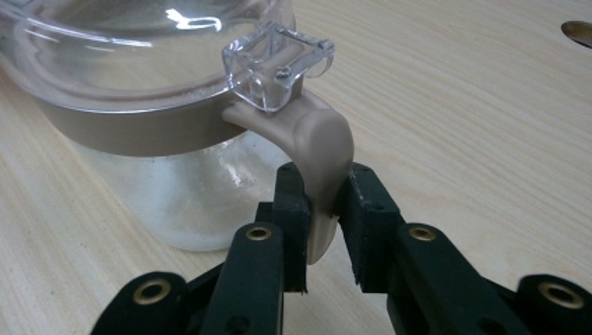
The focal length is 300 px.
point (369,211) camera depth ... 7 centimeters
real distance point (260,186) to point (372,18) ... 20 centimeters
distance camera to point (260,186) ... 16 centimeters
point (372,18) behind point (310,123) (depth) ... 19 centimeters
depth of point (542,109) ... 21 centimeters
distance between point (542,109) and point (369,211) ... 21 centimeters
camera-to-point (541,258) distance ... 15 centimeters
